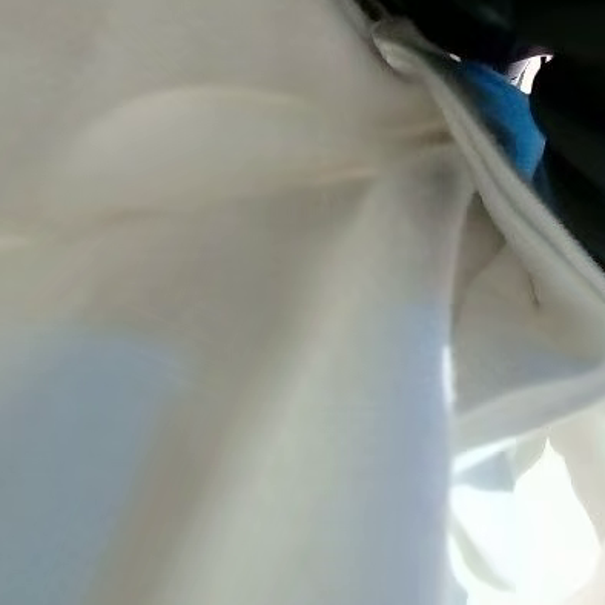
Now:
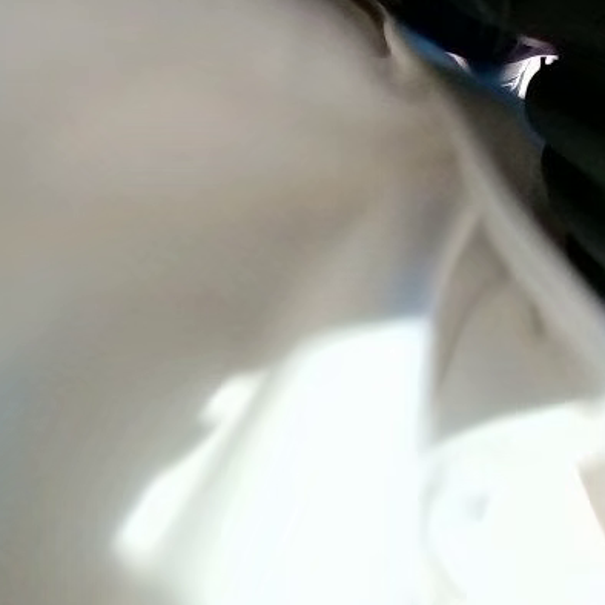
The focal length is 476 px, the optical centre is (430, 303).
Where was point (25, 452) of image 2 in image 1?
out of view
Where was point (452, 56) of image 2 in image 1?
moved
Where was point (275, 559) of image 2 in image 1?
out of view
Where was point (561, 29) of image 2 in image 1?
on the gripper
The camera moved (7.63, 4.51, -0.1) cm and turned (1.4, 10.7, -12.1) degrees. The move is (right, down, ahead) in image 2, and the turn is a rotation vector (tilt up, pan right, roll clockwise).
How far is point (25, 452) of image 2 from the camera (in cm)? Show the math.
Same point in image 1: out of view, so can't triangulate
Estimated depth: about 9.2 cm
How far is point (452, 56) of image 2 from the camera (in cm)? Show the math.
Same point in image 1: it moved, so can't triangulate
Estimated depth: about 8.2 cm
